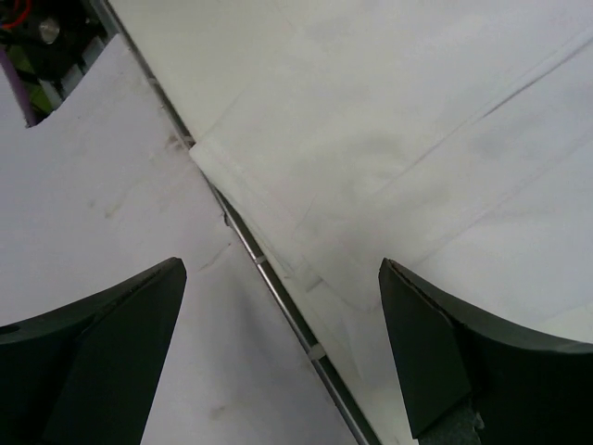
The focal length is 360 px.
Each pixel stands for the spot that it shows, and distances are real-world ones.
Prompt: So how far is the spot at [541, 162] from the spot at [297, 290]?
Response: Roughly 13.9 cm.

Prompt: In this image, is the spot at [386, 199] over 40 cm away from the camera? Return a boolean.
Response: False

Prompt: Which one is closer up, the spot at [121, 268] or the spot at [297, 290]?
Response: The spot at [297, 290].

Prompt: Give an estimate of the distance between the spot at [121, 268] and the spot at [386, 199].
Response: Roughly 19.7 cm.

